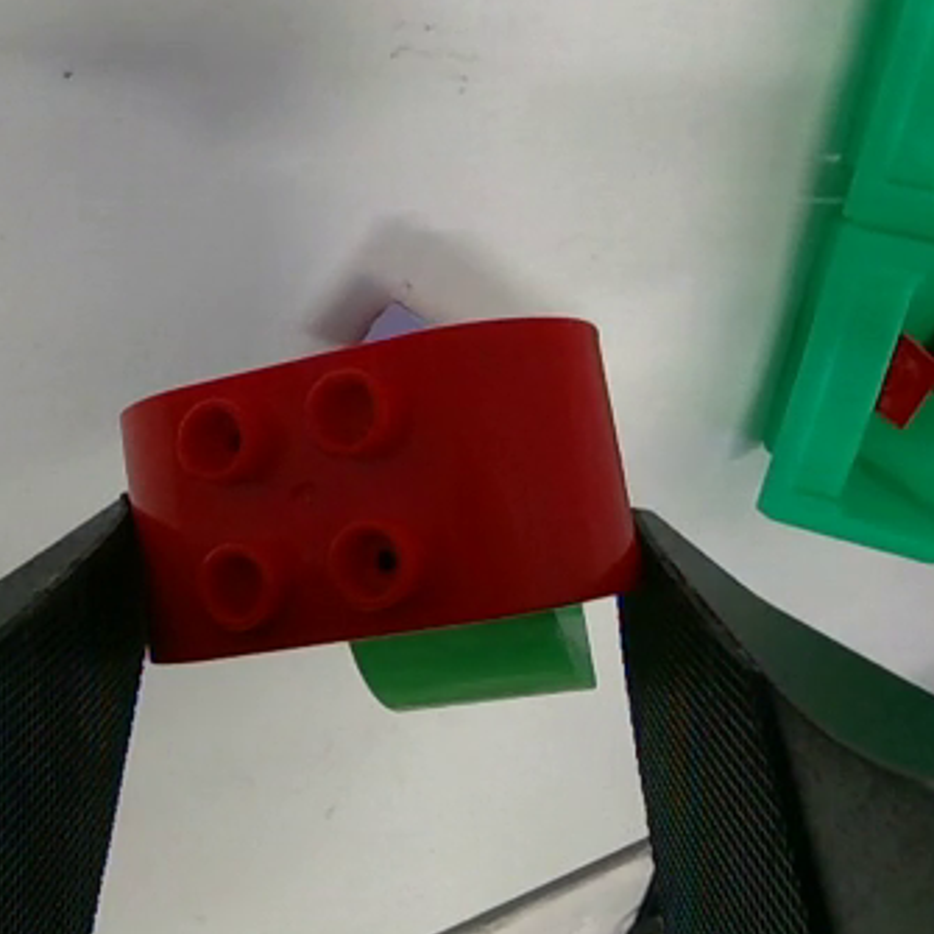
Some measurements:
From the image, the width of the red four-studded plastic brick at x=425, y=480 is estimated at 0.031 meters.
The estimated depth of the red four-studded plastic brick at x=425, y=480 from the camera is 0.115 meters.
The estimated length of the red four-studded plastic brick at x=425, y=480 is 0.056 meters.
